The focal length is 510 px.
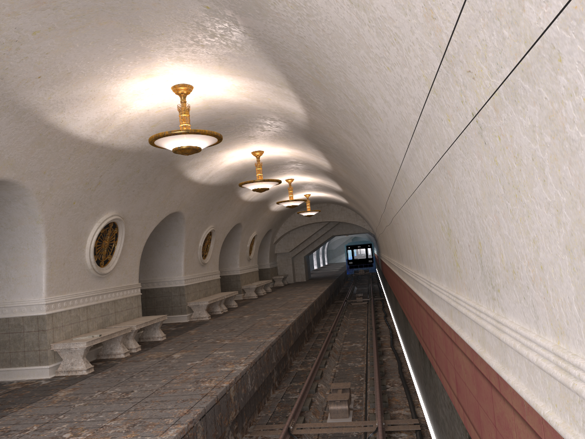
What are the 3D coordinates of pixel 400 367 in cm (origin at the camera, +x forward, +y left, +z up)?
(1047, -224, -305)

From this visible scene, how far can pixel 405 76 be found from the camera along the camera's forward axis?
97.8 inches

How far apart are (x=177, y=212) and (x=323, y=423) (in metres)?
6.86

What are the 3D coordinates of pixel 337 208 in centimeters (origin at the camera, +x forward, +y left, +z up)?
(2586, -229, 57)

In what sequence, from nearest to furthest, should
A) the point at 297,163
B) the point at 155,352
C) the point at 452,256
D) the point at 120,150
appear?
the point at 452,256 → the point at 120,150 → the point at 155,352 → the point at 297,163

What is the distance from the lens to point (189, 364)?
26.0 ft

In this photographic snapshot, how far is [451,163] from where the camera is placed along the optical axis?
237cm

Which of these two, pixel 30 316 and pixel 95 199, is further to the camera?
pixel 95 199

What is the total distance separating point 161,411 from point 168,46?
402cm

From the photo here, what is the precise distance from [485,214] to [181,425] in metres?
4.01

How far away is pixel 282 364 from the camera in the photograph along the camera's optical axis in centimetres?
1087

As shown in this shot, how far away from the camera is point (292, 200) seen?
16.1 metres

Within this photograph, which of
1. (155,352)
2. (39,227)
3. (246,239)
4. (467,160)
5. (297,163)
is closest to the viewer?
(467,160)

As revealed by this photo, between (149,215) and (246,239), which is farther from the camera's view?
(246,239)

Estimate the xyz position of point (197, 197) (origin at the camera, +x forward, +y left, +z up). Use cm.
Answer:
(1302, 243, 57)

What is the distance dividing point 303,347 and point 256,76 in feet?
31.0

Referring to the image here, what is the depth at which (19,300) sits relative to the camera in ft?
26.1

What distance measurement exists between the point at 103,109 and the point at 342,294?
24232 mm

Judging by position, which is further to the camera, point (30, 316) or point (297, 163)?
point (297, 163)

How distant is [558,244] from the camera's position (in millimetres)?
1330

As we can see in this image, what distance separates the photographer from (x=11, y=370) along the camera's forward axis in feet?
26.0

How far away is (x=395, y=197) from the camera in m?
5.98

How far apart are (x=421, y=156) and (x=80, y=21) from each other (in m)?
3.72
